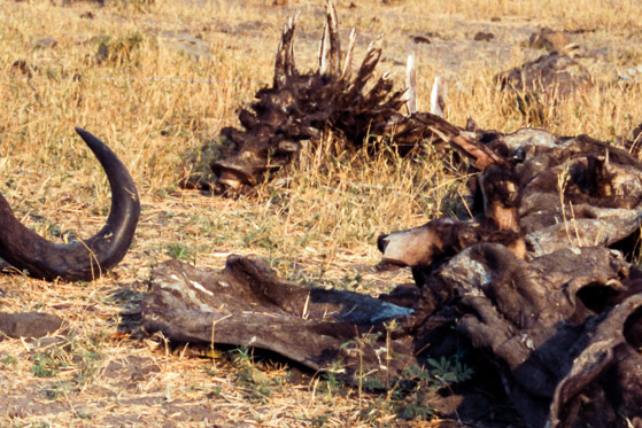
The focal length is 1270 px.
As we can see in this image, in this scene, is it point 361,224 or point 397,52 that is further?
point 397,52

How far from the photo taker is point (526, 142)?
6880mm

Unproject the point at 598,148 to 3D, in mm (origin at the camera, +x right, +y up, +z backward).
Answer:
(1392, 330, -6505)

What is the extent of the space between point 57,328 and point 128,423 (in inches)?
32.8

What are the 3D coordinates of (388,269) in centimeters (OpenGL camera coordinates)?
(31, -25, -583)

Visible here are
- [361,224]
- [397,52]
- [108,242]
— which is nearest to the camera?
[108,242]

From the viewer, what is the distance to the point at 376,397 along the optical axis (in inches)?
172

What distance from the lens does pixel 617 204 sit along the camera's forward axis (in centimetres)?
591

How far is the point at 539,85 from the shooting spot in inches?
367

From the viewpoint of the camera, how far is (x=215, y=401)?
4.34 m

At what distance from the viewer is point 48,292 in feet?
17.3

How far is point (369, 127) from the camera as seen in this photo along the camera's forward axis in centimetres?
744

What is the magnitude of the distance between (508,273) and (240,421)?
104 centimetres

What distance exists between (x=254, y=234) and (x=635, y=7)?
1059 cm

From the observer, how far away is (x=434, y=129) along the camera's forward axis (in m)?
7.18

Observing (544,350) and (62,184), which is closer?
(544,350)

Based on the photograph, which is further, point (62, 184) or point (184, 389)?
point (62, 184)

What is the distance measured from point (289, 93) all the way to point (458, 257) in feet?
9.64

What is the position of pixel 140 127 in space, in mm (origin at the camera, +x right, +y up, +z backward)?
(-1103, 527, -7742)

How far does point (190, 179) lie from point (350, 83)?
1.10 metres

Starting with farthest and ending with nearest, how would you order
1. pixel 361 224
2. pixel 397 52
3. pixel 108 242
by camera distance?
pixel 397 52
pixel 361 224
pixel 108 242

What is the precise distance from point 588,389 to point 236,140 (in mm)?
3581

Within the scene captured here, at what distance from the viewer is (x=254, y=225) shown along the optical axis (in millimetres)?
6353
